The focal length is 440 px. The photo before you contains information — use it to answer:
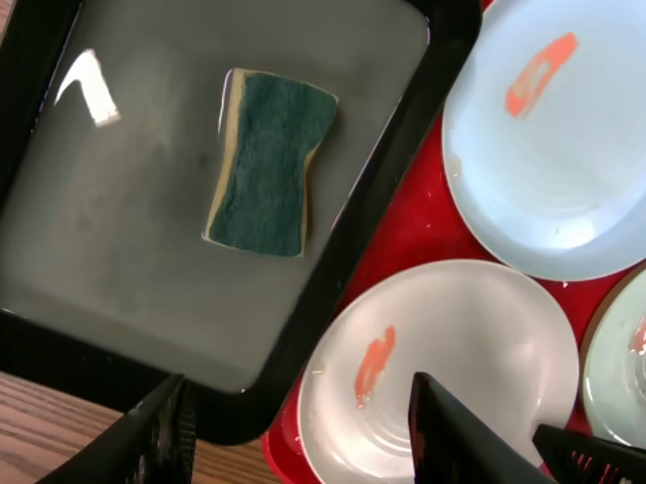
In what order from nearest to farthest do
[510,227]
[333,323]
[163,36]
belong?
[163,36], [333,323], [510,227]

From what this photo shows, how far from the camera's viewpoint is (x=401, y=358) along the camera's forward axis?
0.925 ft

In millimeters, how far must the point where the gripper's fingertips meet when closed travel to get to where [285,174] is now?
143

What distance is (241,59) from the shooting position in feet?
0.754

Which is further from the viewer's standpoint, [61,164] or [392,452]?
[392,452]

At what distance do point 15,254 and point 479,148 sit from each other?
270 mm

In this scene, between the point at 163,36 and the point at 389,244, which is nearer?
the point at 163,36

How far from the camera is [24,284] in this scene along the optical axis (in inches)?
9.19

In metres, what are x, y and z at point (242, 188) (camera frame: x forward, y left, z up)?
(0.219, 0.041, 0.027)

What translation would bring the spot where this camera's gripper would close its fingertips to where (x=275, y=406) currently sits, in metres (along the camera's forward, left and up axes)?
(0.148, 0.021, -0.058)

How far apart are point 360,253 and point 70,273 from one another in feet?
0.528

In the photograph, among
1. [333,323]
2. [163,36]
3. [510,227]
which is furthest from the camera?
[510,227]

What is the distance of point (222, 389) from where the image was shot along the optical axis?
268 millimetres

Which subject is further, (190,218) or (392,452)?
(392,452)

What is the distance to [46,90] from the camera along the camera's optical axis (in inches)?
8.48

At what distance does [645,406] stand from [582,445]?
95 mm

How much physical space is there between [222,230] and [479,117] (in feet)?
0.530

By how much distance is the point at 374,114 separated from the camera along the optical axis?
9.79 inches

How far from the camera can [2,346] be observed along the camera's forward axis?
216 mm

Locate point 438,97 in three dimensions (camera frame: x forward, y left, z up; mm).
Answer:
(220, -57, 72)

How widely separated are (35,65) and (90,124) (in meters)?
0.035

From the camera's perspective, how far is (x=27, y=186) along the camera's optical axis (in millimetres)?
223

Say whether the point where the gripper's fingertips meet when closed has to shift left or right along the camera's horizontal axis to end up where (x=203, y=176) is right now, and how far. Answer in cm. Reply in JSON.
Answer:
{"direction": "left", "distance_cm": 6.0}

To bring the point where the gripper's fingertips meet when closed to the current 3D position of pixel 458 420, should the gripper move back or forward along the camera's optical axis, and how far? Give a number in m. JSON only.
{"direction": "back", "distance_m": 0.022}

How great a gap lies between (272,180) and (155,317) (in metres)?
0.109

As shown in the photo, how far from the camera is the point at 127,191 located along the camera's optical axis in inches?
9.18

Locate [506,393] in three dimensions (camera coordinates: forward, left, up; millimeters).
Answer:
(302, -125, -103)
